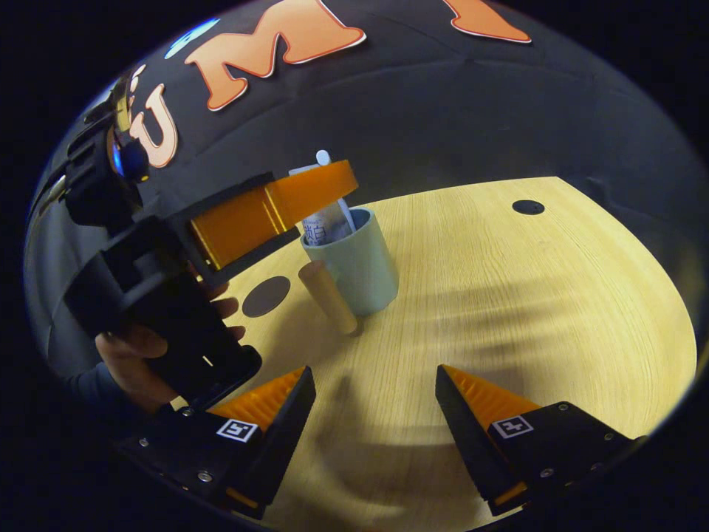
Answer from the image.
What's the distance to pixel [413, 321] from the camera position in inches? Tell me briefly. 8.4 inches.
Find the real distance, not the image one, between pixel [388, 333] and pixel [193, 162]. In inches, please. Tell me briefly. About 25.0 inches apart.
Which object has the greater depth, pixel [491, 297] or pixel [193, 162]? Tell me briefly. Pixel [193, 162], I'd say.
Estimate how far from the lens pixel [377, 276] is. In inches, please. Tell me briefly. I'd estimate 8.9 inches.
